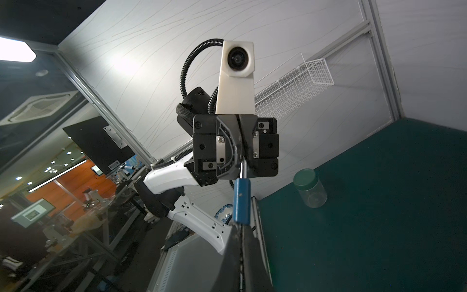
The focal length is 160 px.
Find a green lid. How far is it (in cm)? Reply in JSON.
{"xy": [305, 178], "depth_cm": 56.5}
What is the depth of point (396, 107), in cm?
69.3
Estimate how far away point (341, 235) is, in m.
0.474
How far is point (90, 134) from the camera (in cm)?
69.6
